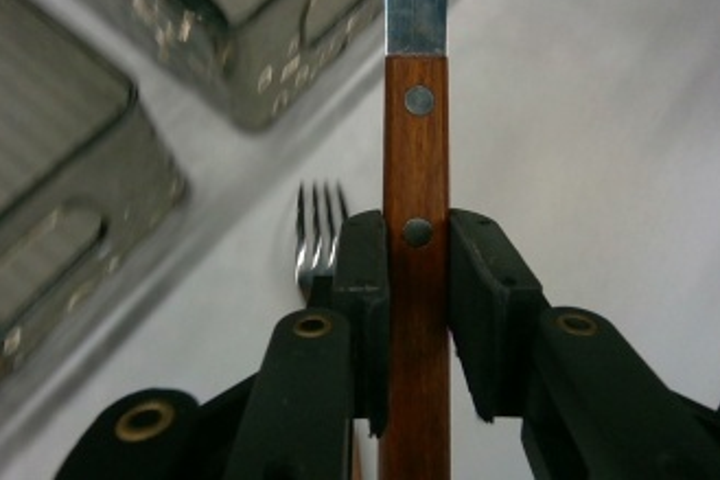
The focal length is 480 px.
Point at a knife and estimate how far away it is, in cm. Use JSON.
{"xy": [416, 439], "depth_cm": 9.0}
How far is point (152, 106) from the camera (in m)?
0.217
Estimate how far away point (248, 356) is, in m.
0.191
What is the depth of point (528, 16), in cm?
25.9
